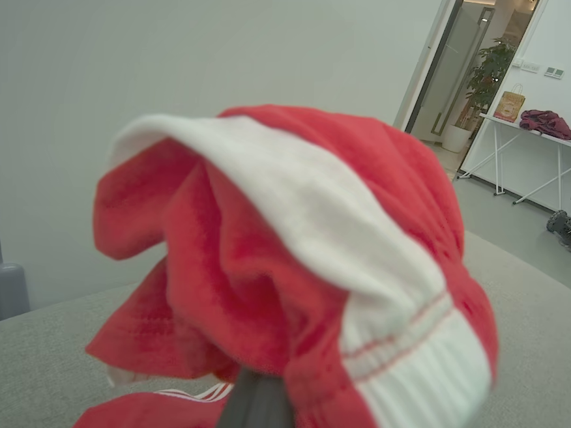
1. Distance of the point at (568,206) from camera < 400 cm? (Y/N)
Y
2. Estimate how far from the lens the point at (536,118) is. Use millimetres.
2792 mm
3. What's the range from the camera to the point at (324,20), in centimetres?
65.4 cm
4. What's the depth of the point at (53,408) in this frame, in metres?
0.241 m
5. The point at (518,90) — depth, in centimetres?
301.0 cm
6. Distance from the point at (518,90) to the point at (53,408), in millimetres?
4010 mm
